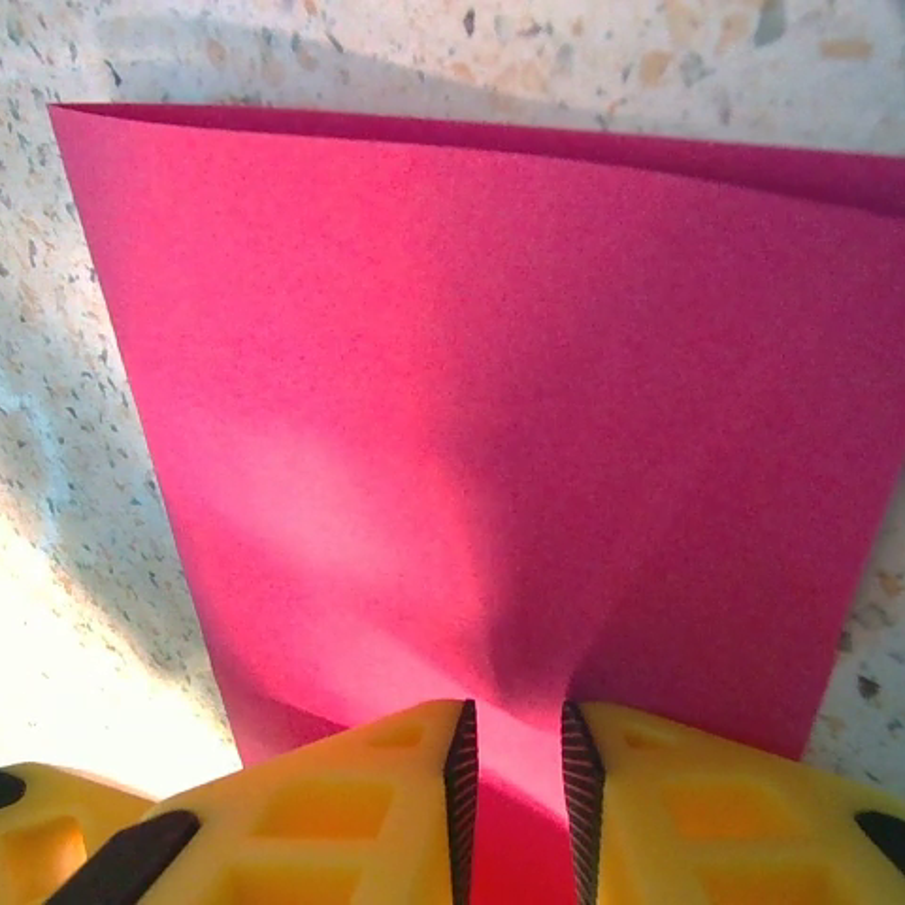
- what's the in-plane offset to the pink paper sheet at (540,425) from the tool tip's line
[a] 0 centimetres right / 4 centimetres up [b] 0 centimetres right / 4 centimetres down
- [a]
